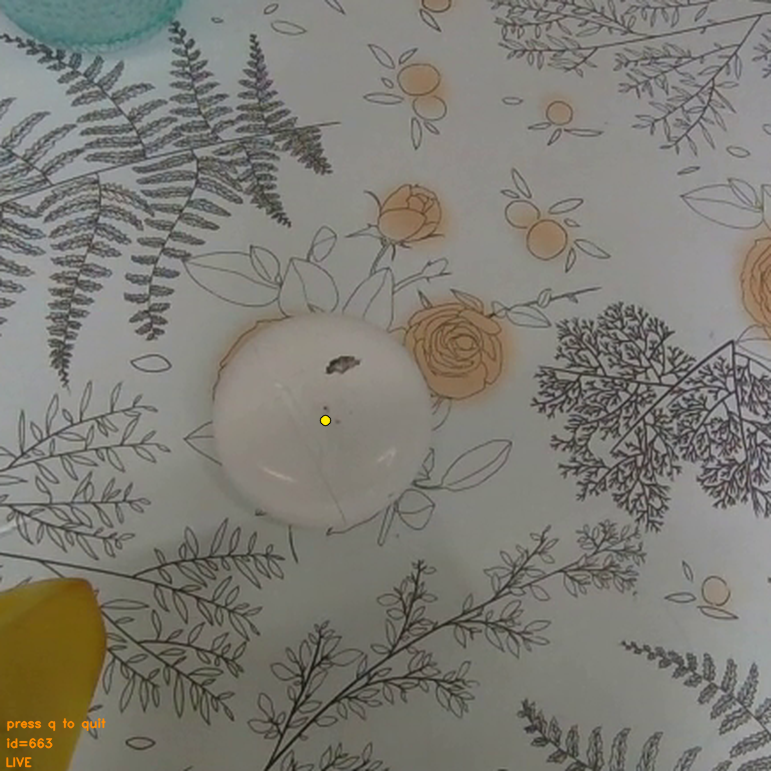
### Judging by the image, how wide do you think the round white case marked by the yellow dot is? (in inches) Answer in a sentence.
It measures about 1.9 inches.

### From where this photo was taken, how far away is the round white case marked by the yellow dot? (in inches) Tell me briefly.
Roughly 5.9 inches.

